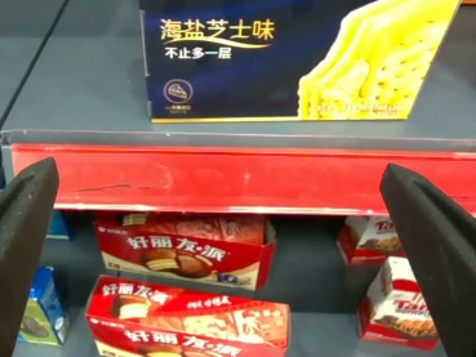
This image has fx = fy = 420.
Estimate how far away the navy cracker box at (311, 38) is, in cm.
22.6
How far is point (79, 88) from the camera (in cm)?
29.4
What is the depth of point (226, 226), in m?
0.594
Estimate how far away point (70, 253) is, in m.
0.685
